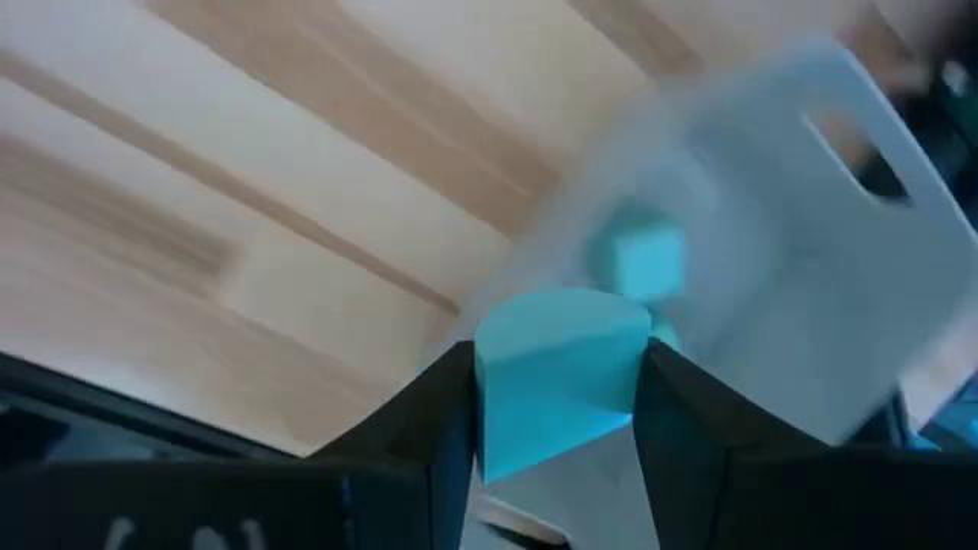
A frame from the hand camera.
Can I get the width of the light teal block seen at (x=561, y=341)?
roughly 3.0 cm
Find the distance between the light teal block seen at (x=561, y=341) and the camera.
roughly 9.0 cm
